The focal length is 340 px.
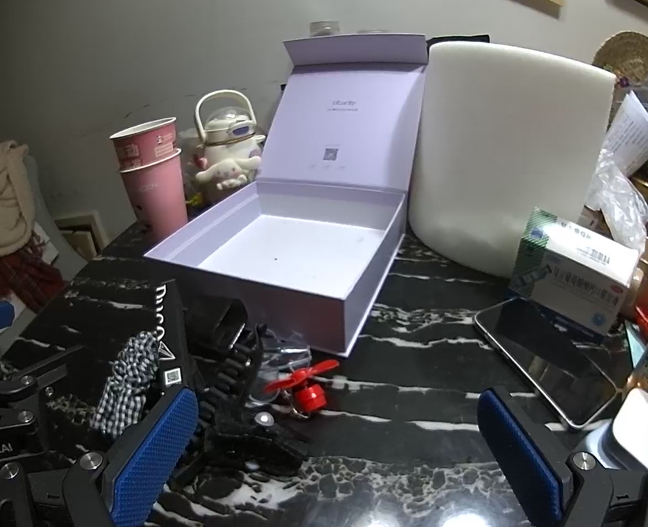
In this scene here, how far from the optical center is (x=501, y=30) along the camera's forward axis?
50.2 centimetres

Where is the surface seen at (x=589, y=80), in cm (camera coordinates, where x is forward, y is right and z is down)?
(19.0, 22.0, -16.1)

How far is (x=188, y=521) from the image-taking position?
154 mm

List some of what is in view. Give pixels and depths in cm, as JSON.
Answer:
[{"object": "black clip", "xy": [257, 441], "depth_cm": 17.7}, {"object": "dark phone", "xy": [544, 358], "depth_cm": 23.7}, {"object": "small red fan toy", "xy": [306, 388], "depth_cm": 22.3}, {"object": "white foam block", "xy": [505, 153], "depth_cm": 29.3}]

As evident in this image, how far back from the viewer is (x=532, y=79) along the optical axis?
0.762 feet

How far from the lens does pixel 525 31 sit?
19.15 inches

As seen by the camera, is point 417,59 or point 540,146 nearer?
point 540,146

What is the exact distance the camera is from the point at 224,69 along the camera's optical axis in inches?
25.63

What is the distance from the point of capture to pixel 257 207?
497 mm

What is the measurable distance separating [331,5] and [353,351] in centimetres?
65.3

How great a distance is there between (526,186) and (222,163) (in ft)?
1.298

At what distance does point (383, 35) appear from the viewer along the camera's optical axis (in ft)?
1.343

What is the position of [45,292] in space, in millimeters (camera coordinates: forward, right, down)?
(743, -814, 67)

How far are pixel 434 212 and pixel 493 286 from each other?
11.2 centimetres

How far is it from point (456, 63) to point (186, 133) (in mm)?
442

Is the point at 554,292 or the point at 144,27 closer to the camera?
the point at 554,292

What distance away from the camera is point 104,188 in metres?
0.871

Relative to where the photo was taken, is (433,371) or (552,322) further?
(552,322)
